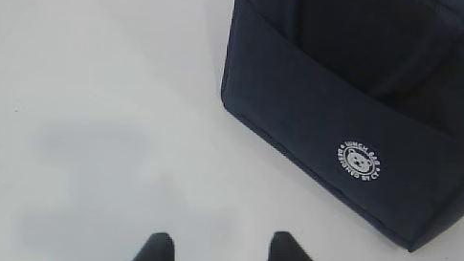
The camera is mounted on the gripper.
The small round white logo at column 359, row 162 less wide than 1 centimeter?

No.

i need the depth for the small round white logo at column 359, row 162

The small round white logo at column 359, row 162 sits about 33.0 centimeters away.

